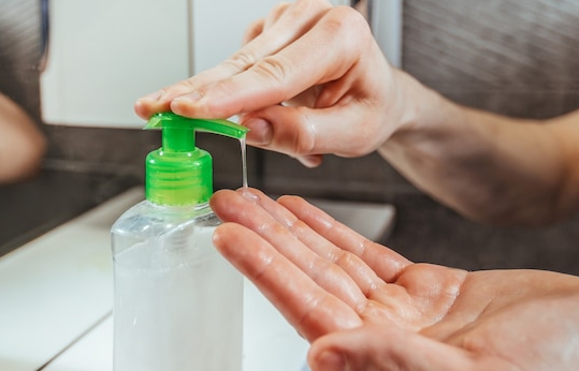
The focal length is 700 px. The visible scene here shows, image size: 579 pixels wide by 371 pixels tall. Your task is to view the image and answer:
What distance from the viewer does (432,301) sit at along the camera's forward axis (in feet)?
1.75

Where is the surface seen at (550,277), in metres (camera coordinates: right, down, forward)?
(0.20, 0.07, 0.54)

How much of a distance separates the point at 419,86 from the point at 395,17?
0.91 feet

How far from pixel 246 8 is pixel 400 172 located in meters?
0.39

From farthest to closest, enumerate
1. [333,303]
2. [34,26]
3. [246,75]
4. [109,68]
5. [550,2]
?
[550,2] > [109,68] > [34,26] > [246,75] > [333,303]

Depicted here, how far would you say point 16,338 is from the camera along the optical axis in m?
0.64

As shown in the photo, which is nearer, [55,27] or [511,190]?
[55,27]

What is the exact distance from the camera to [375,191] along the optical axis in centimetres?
121

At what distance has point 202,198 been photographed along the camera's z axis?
0.49m

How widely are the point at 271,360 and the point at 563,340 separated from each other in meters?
0.28

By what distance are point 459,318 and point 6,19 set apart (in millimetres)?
489

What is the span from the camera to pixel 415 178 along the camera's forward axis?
115 cm

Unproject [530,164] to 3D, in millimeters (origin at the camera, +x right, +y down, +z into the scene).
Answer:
(396, -35, 1161)

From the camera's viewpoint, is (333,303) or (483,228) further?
(483,228)

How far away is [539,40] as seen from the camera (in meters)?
1.14

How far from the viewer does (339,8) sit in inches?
26.9

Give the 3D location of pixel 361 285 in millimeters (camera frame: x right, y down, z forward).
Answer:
(54, 75, 526)

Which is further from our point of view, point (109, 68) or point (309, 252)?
point (109, 68)

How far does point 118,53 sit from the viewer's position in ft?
2.86

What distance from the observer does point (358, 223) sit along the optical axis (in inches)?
44.1

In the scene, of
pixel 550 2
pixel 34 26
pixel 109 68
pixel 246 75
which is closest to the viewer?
pixel 246 75

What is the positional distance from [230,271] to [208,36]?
0.54 metres

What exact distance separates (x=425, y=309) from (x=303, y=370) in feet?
0.53
